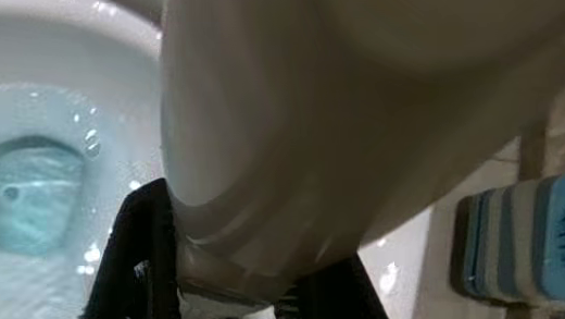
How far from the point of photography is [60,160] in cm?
45.1

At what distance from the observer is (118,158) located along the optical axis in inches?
16.77

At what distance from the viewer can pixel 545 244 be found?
0.59 meters

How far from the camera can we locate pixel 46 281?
433 millimetres

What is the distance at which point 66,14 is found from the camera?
349 millimetres

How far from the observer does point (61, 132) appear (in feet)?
1.42

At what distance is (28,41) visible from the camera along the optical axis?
365mm
